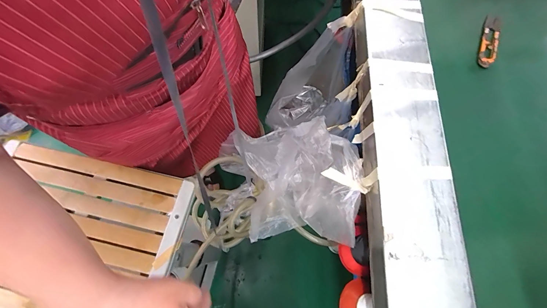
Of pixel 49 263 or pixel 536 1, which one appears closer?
pixel 49 263

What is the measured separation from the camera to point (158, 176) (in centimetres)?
50.1

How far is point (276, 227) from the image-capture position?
0.382 metres

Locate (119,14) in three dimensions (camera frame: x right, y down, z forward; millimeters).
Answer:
(-95, -86, 163)

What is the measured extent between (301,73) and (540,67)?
1.332 feet

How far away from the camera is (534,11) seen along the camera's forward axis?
0.449 m

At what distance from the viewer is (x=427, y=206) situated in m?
0.296

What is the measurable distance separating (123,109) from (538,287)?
1.757 ft

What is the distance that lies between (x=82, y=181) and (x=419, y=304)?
56.3cm

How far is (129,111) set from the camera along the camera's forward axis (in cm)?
32.2

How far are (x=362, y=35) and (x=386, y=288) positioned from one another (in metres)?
0.347

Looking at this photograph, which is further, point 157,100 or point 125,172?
point 125,172

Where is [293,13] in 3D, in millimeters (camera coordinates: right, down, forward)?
(99, -677, 1272)

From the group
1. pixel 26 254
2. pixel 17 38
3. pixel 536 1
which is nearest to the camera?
pixel 17 38

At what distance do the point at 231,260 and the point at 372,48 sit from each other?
2.723 ft

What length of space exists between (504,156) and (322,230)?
0.278m

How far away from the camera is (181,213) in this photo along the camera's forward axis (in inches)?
18.81

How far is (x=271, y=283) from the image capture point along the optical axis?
929 mm

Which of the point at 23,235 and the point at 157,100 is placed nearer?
the point at 23,235

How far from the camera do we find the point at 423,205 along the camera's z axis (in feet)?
0.971

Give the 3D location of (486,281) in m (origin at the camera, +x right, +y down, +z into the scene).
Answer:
(0.271, 0.162, 0.335)

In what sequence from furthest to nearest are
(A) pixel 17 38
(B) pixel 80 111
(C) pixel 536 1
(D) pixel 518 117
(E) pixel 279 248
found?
(E) pixel 279 248
(C) pixel 536 1
(D) pixel 518 117
(B) pixel 80 111
(A) pixel 17 38

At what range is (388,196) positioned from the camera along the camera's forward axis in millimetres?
299
